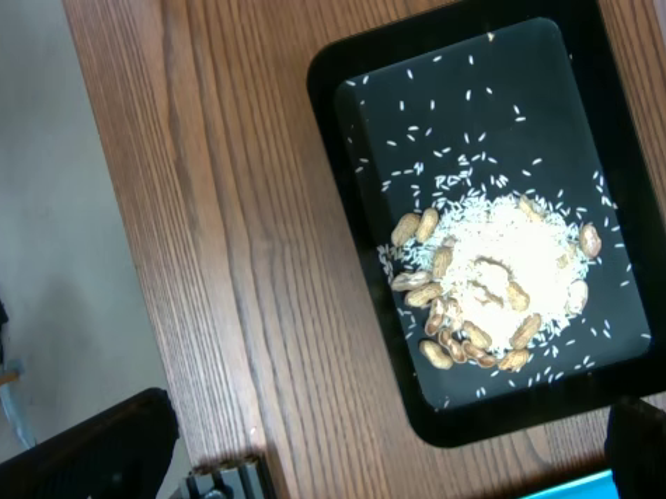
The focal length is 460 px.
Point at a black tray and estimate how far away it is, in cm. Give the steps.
Position in the image: (576, 133)
Edges: (361, 256), (645, 171)
Apparent size = sqrt((645 - 361)^2 + (256 - 171)^2) = 296 px
Real size: about 19.3 cm
Distance from the camera = focal length * real size / apparent size = 460 * 19.3 / 296 = 30.0 cm
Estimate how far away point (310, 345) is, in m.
0.34
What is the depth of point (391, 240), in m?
0.33
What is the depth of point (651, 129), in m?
0.32
